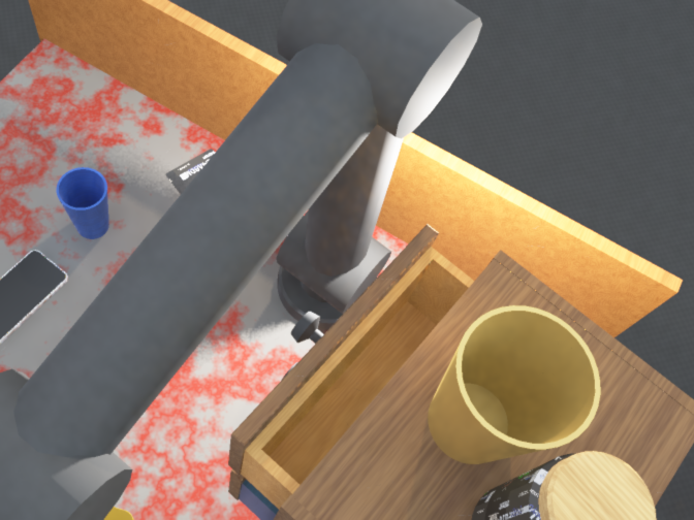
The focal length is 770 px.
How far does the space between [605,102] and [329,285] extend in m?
1.90

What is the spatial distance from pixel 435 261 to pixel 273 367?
1.617 feet

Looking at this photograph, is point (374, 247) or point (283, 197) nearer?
point (283, 197)

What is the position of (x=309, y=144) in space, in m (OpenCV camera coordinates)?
(-0.027, -0.081, 0.542)

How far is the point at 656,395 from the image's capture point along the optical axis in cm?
56.2

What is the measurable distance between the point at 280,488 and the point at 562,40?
96.55 inches

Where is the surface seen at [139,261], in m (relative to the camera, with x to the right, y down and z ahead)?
(-0.146, 0.001, 0.536)

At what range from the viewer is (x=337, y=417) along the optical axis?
64.3 centimetres

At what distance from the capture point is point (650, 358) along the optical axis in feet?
7.22

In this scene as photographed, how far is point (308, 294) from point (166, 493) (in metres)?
0.32

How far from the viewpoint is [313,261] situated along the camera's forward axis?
0.97 m

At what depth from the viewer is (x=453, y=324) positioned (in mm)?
561

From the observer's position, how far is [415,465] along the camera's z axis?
51.2cm

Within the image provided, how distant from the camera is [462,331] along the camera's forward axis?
0.56 meters

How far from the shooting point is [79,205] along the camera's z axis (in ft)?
3.55
